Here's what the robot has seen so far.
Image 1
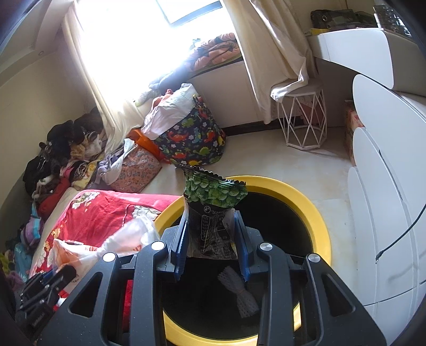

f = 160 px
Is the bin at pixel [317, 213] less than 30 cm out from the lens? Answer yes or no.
Yes.
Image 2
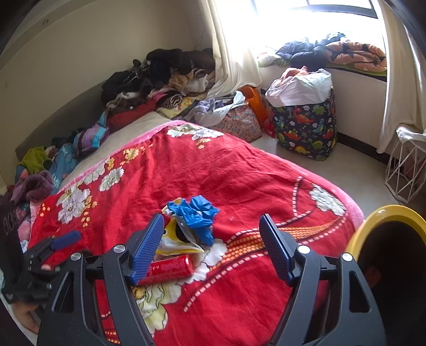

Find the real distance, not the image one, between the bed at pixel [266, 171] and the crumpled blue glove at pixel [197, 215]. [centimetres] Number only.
16.9
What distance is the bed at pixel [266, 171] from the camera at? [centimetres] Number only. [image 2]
31.7
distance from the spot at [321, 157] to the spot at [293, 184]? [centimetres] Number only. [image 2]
99.6
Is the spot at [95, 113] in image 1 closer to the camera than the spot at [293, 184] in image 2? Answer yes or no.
No.
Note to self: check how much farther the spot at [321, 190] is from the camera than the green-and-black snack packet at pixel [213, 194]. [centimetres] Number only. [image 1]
63.6
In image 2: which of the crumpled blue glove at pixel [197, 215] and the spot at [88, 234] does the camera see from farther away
spot at [88, 234]
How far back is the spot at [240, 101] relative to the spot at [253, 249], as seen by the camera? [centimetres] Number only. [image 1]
116.6
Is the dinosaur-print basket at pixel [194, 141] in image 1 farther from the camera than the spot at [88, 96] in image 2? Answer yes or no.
No.
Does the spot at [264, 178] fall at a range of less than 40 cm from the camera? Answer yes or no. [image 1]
Yes.
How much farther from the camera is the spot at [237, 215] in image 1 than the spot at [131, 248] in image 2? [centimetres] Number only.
2.9
